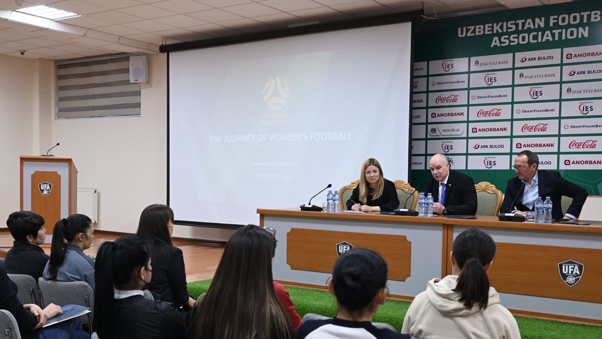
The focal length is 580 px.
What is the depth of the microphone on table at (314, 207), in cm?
469.1
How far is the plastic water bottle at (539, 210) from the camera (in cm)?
378.7
